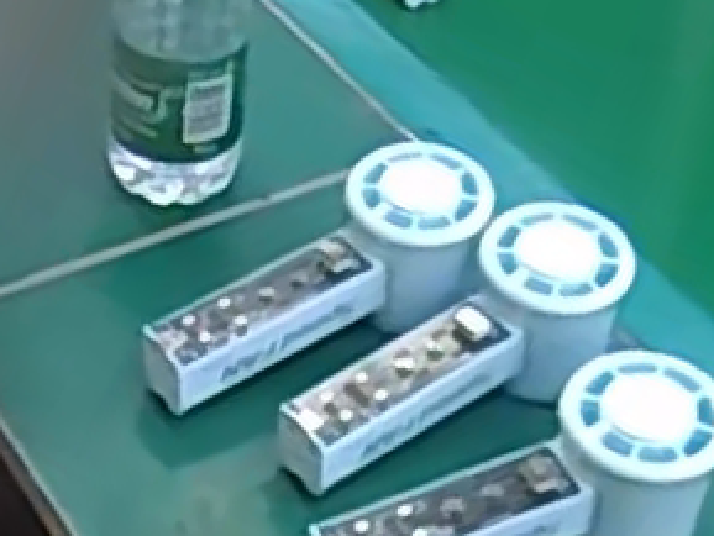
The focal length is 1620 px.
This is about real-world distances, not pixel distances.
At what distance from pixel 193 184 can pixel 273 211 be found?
0.039 meters

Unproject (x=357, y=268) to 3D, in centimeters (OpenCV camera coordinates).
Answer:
(0.0, 0.0, 64.5)

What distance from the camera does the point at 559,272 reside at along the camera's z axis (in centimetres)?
62.9

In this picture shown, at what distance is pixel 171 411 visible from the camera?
626 millimetres

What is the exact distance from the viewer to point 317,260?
2.113ft

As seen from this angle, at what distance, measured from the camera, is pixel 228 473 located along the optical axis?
61.1 centimetres

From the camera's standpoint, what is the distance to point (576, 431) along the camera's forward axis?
1.874 feet

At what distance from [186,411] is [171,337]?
0.034 m

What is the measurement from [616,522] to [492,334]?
0.087 m

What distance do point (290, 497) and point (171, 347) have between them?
0.072 metres

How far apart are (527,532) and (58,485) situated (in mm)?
171

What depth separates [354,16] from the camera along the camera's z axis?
869 mm

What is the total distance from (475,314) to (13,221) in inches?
9.04

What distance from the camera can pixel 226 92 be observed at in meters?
0.686

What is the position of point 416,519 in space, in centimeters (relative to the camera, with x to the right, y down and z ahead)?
(2.0, 8.6, 55.6)

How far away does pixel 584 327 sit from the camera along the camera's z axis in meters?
0.643

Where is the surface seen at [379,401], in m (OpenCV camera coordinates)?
(0.008, 0.050, 0.604)

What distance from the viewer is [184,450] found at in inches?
24.29
